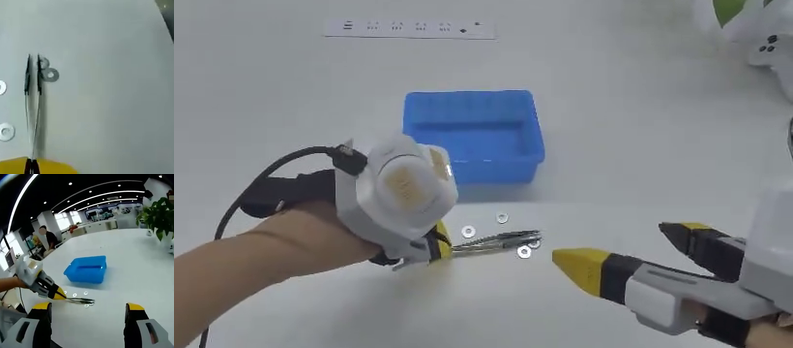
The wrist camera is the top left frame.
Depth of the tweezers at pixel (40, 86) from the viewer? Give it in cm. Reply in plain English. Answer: Measured from the camera, the tweezers at pixel (40, 86) is 16.1 centimetres away.
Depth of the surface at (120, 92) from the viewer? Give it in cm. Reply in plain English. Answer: Measured from the camera, the surface at (120, 92) is 17.6 centimetres away.
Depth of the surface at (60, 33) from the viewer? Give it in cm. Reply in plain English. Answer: Measured from the camera, the surface at (60, 33) is 19.8 centimetres away.
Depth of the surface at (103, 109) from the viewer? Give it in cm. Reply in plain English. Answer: Measured from the camera, the surface at (103, 109) is 16.4 centimetres away.
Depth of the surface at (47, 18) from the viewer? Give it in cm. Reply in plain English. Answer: Measured from the camera, the surface at (47, 18) is 20.7 centimetres away.
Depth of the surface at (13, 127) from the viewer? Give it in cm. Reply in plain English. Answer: Measured from the camera, the surface at (13, 127) is 13.9 centimetres away.
